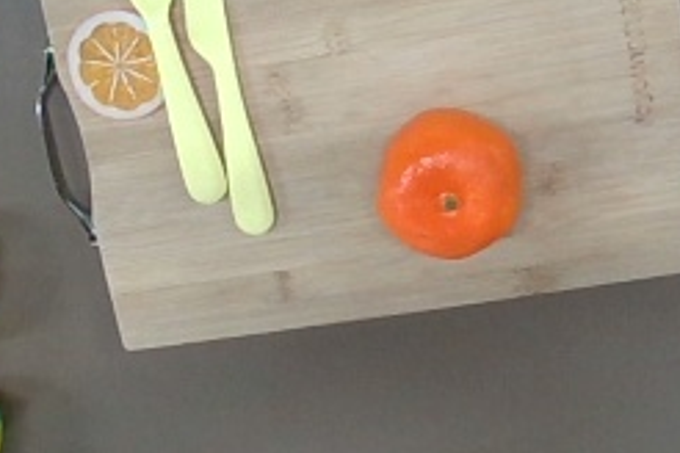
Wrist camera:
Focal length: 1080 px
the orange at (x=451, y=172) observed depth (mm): 509
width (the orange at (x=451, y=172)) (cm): 6.8
